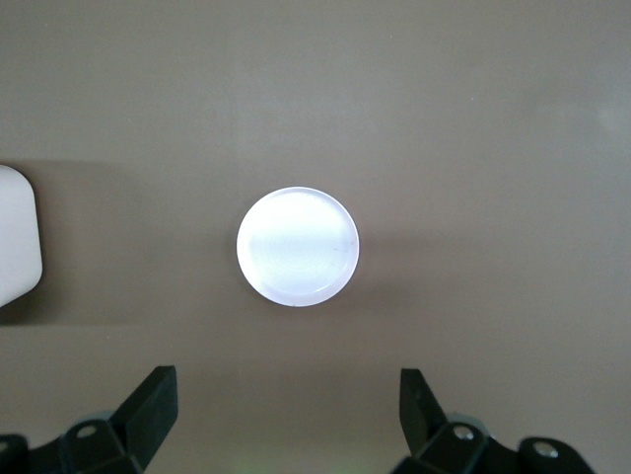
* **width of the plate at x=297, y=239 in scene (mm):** 184
